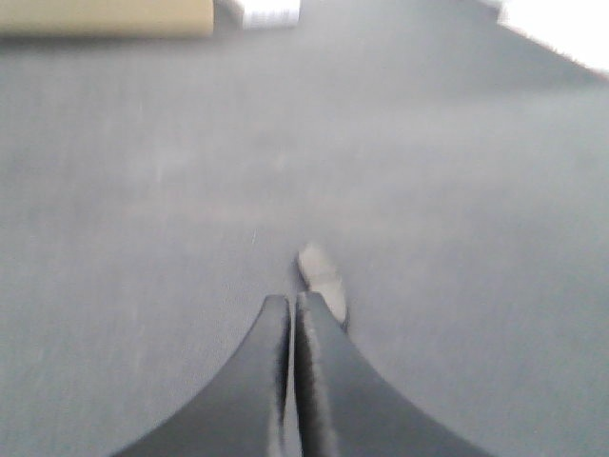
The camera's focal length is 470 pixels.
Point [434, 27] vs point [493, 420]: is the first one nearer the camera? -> No
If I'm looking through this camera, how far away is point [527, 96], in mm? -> 857
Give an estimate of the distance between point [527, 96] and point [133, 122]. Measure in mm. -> 681
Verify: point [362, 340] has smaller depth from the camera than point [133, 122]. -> Yes
